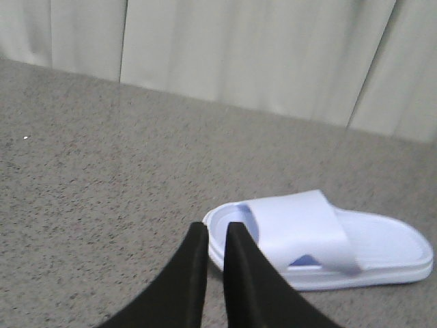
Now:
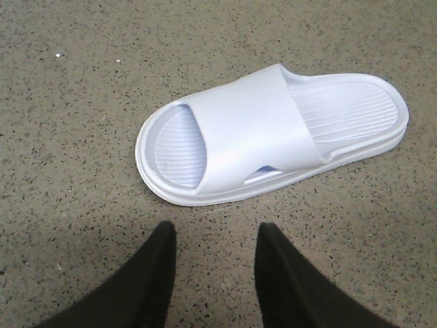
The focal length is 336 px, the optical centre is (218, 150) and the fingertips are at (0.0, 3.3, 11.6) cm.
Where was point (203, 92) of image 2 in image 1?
[258, 199]
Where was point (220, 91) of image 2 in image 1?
[272, 198]
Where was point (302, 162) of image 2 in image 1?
[340, 261]
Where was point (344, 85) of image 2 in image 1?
[373, 224]
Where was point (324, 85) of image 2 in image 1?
[356, 219]
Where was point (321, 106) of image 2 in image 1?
[353, 234]
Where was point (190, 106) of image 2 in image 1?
[248, 203]
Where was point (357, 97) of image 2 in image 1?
[385, 232]
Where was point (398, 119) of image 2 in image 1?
[424, 254]
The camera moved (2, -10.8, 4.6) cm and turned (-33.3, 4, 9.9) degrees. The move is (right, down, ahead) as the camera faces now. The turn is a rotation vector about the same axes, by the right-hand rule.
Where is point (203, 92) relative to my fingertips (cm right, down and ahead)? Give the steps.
Match in image 1: (258, 199)
Lens distortion: small
Corrected for the turn = (258, 199) rotated by (33.3, -4, -9.9) degrees = (227, -12)
Disparity in y = -12 - 92 = -104 px
Pixels from centre = -12 - 150 = -162 px
Depth = (focal length * move down - pixels from centre * move ahead) / disparity = (336 * (-10.8) - (-162) * 4.6) / (-104) = (-3628.8 - (-745.2)) / (-104) = -2883.6 / (-104) = 27.7 cm
Right of the camera = (x - centre x) * depth / focal length = (203 - 218) * 27.7 / 336 = -1.2 cm
Down from the camera = (y - centre y) * depth / focal length = (92 - 150) * 27.7 / 336 = -4.8 cm
From the fingertips = (right, down, depth) - fingertips = (-1.2, -4.8, 27.7) - (0.0, 3.3, 11.6) = (-1.2, -8.1, 16.1) cm
Would the fingertips close on that exact spot? no
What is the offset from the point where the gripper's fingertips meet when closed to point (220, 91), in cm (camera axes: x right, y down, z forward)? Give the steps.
Match in image 1: (272, 198)
Lens distortion: small
Corrected for the turn = (272, 198) rotated by (33.3, -4, -9.9) degrees = (242, -16)
Disparity in y = -16 - 91 = -107 px
Pixels from centre = -16 - 150 = -166 px
Depth = (focal length * move down - pixels from centre * move ahead) / disparity = (336 * (-10.8) - (-166) * 4.6) / (-107) = (-3628.8 - (-763.6)) / (-107) = -2865.2 / (-107) = 26.8 cm
Right of the camera = (x - centre x) * depth / focal length = (220 - 218) * 26.8 / 336 = 0.2 cm
Down from the camera = (y - centre y) * depth / focal length = (91 - 150) * 26.8 / 336 = -4.7 cm
From the fingertips = (right, down, depth) - fingertips = (0.2, -4.7, 26.8) - (0.0, 3.3, 11.6) = (0.2, -8.0, 15.2) cm
Would the fingertips close on that exact spot? no
